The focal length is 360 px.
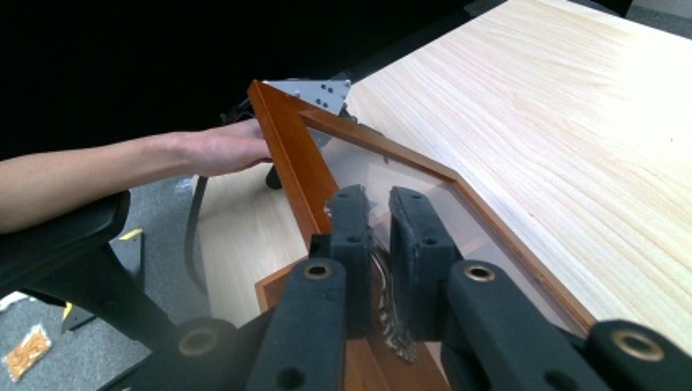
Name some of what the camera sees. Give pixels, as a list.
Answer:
- lid (286, 153)

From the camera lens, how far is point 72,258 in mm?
370

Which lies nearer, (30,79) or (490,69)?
(490,69)

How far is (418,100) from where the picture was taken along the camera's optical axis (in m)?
0.48

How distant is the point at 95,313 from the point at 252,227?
0.843 feet

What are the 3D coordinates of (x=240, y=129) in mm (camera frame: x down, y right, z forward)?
(-69, -109, 370)

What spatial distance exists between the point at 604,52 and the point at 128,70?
2.367 ft

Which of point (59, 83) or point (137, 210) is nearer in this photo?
point (59, 83)

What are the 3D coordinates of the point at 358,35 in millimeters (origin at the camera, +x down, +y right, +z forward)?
(-335, 27, 739)

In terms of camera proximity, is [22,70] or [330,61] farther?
[330,61]

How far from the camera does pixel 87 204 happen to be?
0.38 metres

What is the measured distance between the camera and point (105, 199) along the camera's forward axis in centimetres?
38.7

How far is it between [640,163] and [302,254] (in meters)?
0.33

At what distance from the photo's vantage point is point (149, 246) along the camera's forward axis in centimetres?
148.2

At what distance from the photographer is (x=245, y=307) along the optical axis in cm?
36.4

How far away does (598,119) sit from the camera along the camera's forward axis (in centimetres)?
36.5

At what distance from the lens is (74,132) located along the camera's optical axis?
0.65 metres

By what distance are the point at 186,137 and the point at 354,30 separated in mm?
495
